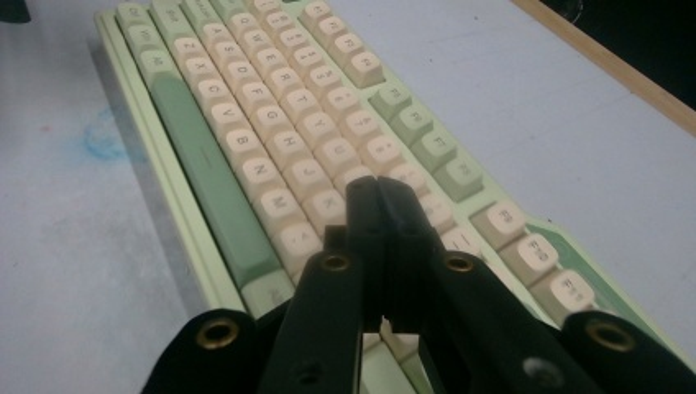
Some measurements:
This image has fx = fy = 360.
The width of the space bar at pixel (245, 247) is 17 millimeters.
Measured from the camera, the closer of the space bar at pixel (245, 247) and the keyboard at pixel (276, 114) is the space bar.
